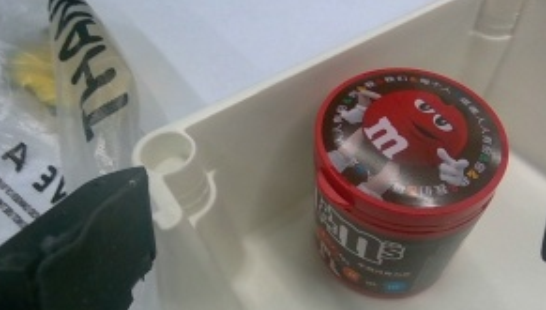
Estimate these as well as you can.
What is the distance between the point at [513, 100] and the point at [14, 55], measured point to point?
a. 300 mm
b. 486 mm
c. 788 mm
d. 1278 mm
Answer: a.
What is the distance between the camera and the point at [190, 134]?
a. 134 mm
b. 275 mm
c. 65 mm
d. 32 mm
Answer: a.
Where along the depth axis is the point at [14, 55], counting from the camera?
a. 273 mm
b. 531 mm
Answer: a.
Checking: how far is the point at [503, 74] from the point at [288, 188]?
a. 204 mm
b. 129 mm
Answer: b.
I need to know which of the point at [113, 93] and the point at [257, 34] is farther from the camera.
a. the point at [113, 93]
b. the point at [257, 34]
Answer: b.
